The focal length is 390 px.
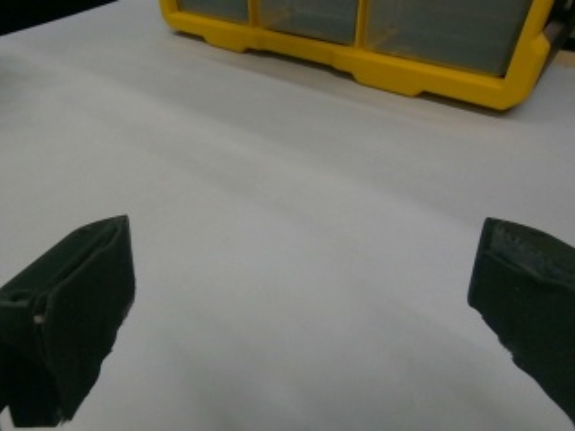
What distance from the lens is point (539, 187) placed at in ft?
0.791

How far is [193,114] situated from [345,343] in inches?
9.06

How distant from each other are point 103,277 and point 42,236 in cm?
18.2

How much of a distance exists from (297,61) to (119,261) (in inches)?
14.04

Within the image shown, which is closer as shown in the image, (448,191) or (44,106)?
(448,191)

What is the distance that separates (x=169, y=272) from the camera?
19.8cm

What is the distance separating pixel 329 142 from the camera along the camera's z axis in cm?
28.2

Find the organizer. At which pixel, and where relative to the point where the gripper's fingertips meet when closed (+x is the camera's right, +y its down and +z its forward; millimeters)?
(385,43), offset (79, -149, 215)

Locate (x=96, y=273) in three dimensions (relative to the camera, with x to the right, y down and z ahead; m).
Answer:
(-0.036, 0.011, 0.070)

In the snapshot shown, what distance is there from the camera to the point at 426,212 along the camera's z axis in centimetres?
22.7

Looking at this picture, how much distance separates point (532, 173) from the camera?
251mm

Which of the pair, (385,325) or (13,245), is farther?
(13,245)

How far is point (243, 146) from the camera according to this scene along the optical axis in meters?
0.283

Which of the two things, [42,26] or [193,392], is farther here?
[42,26]

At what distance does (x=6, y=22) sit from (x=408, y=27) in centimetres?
56.5

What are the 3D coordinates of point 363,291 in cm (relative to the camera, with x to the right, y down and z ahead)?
(3.6, 3.6, 18.8)

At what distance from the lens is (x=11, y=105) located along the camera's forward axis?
13.64 inches

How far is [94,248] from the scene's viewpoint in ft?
0.238
